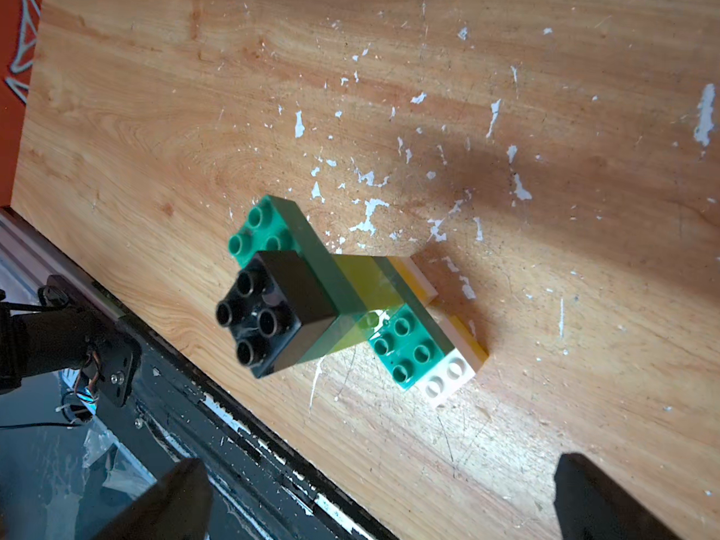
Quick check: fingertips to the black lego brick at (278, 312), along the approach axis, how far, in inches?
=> Still 1.6 inches.
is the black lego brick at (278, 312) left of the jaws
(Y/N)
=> Y.
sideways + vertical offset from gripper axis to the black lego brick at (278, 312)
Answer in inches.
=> You'd move 1.4 inches left and 0.8 inches up.
